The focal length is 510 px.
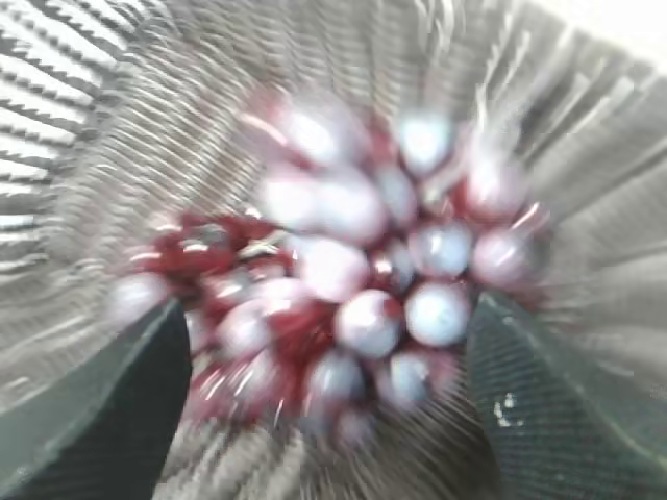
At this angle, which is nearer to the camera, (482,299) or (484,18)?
(482,299)

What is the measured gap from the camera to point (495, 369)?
0.103 metres

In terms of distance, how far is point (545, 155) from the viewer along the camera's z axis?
18.2cm

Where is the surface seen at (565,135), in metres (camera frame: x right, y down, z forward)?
(0.080, -0.033, 0.180)

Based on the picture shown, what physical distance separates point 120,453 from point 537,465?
7.0 centimetres

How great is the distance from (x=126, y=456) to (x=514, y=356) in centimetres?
7.0

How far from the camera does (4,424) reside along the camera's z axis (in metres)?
0.073

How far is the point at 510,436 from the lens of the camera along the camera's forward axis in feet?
0.323

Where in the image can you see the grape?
(354, 282)

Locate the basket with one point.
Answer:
(137, 103)

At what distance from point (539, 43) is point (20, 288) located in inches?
10.14

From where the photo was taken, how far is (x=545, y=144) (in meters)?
0.182

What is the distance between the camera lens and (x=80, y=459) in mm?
72

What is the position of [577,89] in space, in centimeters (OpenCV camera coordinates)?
(8.3, -4.9, 17.8)

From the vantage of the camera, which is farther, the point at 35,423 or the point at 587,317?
the point at 587,317

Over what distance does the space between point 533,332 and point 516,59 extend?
0.398 ft

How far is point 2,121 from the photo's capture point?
0.861 ft

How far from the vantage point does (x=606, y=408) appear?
74 millimetres

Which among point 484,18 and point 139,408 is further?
point 484,18
